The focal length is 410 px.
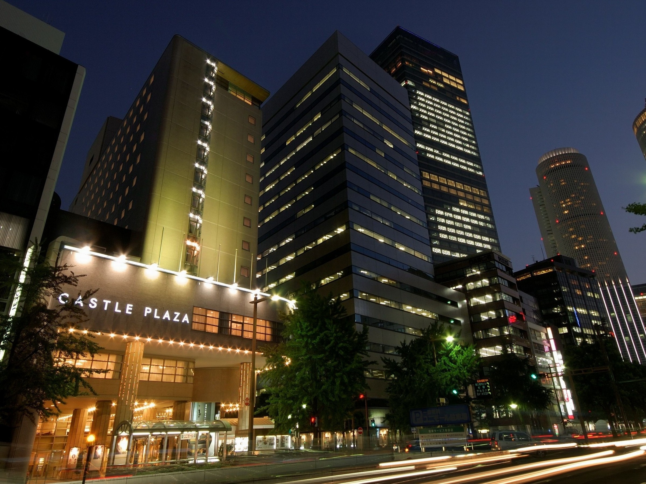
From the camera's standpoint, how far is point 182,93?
57594 mm

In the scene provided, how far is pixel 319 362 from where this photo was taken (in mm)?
37281

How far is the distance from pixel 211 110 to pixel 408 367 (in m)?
44.3

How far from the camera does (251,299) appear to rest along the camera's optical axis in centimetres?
4866

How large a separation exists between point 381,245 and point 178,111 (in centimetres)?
4297

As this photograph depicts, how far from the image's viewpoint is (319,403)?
37.1 meters

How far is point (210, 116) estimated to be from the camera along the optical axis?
2325 inches

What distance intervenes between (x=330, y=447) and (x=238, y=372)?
19814mm

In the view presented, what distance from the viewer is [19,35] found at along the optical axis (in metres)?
37.0

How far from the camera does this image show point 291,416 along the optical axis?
121 feet

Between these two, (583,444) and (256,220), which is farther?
(256,220)

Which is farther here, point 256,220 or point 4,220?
point 256,220

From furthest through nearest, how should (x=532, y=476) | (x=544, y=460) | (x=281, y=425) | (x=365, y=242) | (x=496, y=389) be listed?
1. (x=365, y=242)
2. (x=496, y=389)
3. (x=281, y=425)
4. (x=544, y=460)
5. (x=532, y=476)

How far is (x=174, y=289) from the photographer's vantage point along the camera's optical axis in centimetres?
4234

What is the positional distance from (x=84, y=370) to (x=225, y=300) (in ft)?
76.7

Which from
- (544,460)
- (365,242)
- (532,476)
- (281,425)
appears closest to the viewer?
(532,476)

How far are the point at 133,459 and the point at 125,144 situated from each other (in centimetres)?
5717

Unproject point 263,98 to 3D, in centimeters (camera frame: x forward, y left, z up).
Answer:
(6875, 992, 2405)

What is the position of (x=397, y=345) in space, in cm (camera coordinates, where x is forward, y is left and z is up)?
(7312, -1319, -1840)

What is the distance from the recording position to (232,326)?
45562mm

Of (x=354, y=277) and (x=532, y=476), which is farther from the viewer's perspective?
(x=354, y=277)

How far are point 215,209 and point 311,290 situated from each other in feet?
65.7

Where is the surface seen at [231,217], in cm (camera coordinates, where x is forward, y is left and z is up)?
(5503, 1219, 326)
